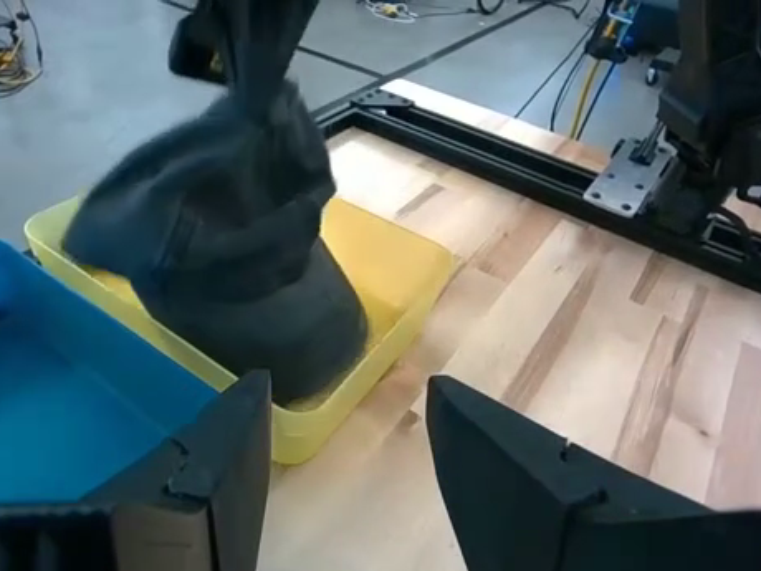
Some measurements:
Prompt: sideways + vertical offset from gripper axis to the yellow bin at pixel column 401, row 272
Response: right by 0.060 meters, down by 0.062 meters

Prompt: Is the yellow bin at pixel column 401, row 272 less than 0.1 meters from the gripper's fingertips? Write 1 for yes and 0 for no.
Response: 0

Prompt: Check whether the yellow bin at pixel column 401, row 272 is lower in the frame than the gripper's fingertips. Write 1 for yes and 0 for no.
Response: 0

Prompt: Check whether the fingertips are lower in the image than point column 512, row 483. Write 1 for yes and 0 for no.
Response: 0

